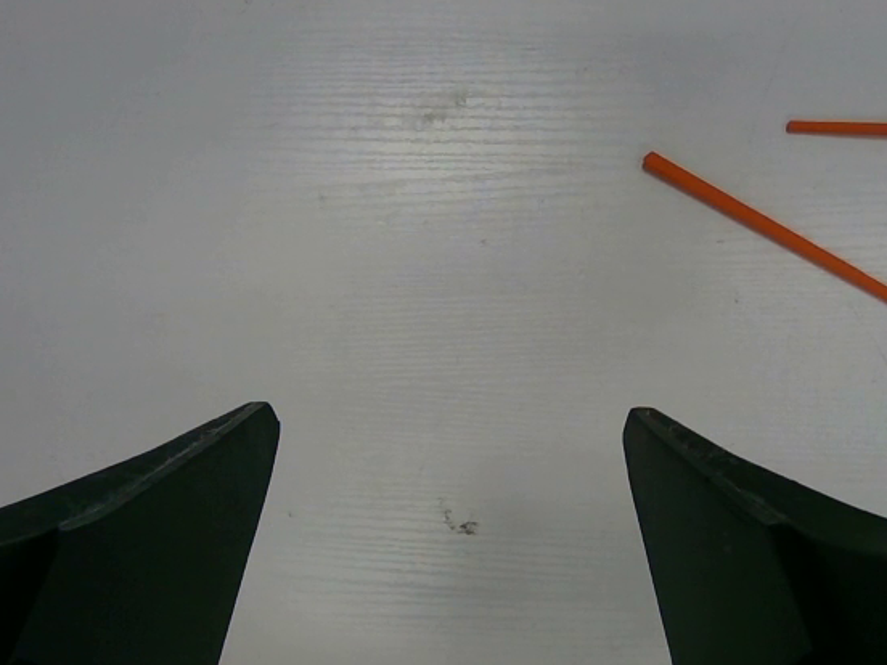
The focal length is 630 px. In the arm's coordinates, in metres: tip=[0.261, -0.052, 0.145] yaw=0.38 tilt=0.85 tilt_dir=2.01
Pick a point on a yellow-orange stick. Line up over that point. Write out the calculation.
Yellow-orange stick: pixel (656, 164)
Spot straight below the gripper: (480, 376)
Error right in the picture ≈ 0.074 m
Error up in the picture ≈ 0.092 m
Picture right, in the arm's axes = (cos(yaw), sin(yaw)) = (cos(0.38), sin(0.38)) = (0.929, 0.371)
Picture up, in the arm's axes = (-sin(yaw), cos(yaw)) = (-0.371, 0.929)
Move = error right × picture right + error up × picture up = 0.074 × (0.929, 0.371) + 0.092 × (-0.371, 0.929) = (0.035, 0.113) m
Goal = tip + move = (0.261, -0.052) + (0.035, 0.113) = (0.296, 0.061) m
Distance to move = √(0.035² + 0.113²) = 0.118 m
Lined up before moving (within 0.02 m)? 0.118 ≥ 0.02, so no
